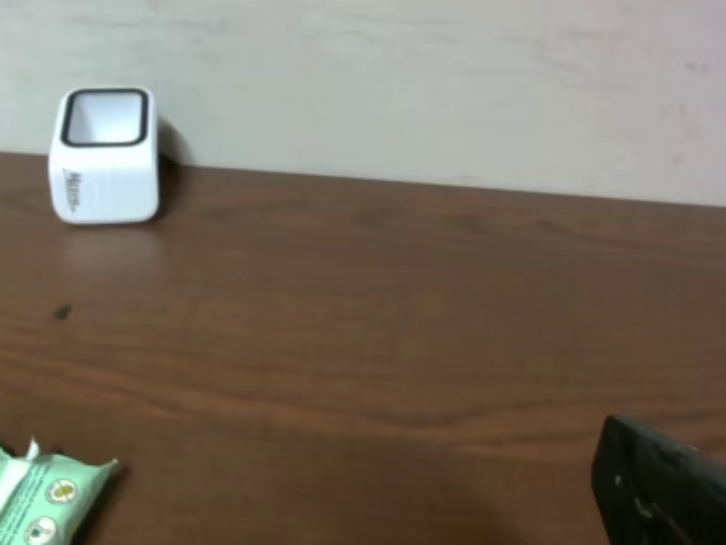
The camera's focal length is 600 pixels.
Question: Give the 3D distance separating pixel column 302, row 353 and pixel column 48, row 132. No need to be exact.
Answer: Just about 410 millimetres.

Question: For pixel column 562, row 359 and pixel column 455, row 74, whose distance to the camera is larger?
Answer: Pixel column 455, row 74 lies farther out.

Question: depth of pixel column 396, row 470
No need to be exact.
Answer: About 303 millimetres.

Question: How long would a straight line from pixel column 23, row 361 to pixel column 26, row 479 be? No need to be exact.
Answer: That's roughly 120 millimetres.

